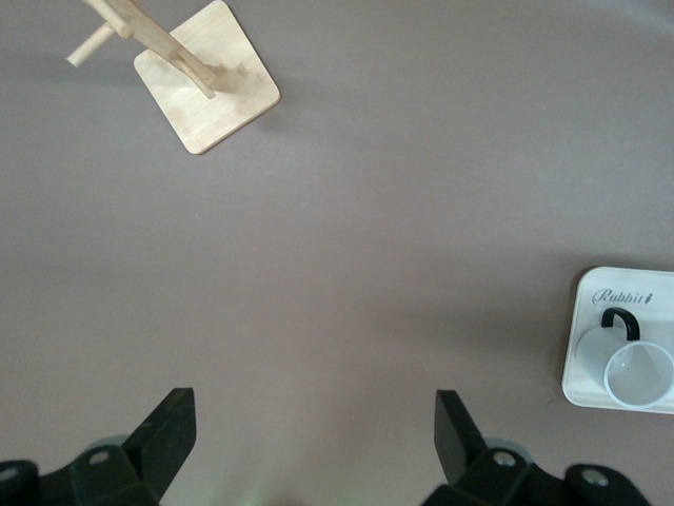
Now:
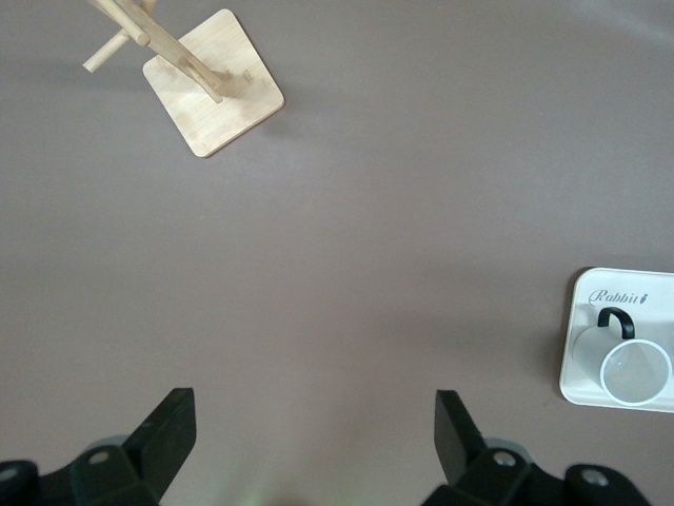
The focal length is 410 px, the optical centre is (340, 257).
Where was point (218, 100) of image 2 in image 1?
[210, 95]
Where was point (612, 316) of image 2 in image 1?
[616, 317]
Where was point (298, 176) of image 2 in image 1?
[295, 173]
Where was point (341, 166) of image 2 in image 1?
[339, 162]
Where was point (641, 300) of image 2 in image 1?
[646, 300]
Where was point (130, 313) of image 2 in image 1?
[123, 314]
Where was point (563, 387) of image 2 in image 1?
[566, 388]
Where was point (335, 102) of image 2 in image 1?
[332, 97]
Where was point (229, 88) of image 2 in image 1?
[222, 82]
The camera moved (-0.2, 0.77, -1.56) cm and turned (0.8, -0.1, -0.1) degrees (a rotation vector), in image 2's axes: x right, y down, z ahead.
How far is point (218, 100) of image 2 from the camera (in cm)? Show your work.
In image 1: (210, 95)
Lens distortion: small
Without the rotation = (210, 95) rotated by (-0.8, 0.1, 0.1) degrees = (212, 101)
Shift in x = 212 - 218 = -6 px, too small to triangulate
Depth by eye ≈ 47.5 cm
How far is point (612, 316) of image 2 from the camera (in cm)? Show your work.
In image 1: (616, 317)
Lens distortion: small
Without the rotation = (616, 317) rotated by (-0.8, 0.1, 0.1) degrees = (618, 323)
Shift in y = 323 - 316 = 7 px, too small to triangulate
Depth by eye ≈ 62.7 cm
